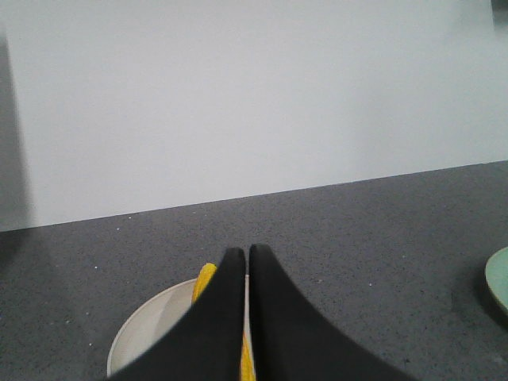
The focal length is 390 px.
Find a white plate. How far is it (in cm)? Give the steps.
Position in the image: (157, 315)
Edges: (107, 365), (192, 279)
Size in pixels = sqrt((192 - 107)^2 + (365 - 279)^2) = 121 px
Physical size: about 12.7 cm
Depth = focal length * physical size / size in pixels = 390 * 12.7 / 121 = 40.9 cm
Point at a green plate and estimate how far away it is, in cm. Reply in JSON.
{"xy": [496, 269], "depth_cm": 41.8}
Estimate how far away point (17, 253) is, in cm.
58.1
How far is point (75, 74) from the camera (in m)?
0.59
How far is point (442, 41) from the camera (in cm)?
67.1
